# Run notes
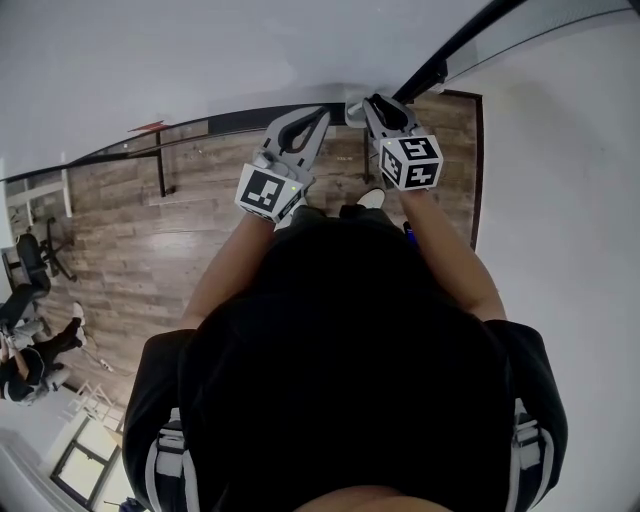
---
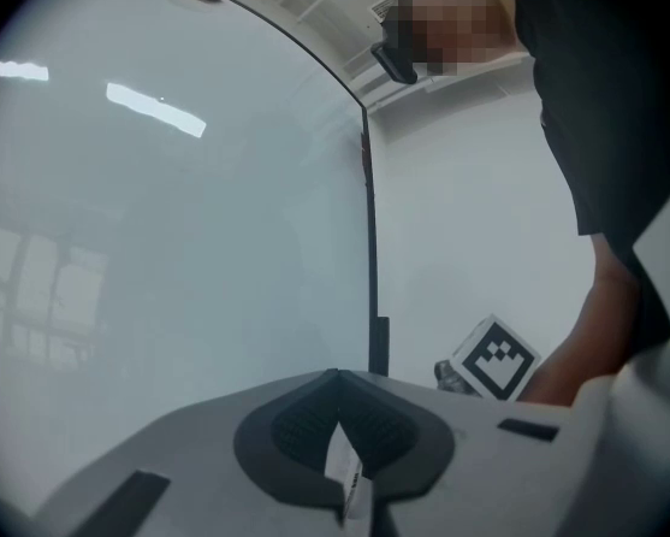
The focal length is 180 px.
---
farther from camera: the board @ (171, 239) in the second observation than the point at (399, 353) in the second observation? No.
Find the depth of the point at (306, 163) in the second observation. 22.0 cm from the camera.
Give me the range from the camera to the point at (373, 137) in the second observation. It's 127.8 cm away.
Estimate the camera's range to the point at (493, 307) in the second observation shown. 64.3 cm or so.
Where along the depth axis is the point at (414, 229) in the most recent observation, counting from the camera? Estimated at 105.0 cm.
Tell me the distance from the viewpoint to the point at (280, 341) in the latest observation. 15.2 cm from the camera.
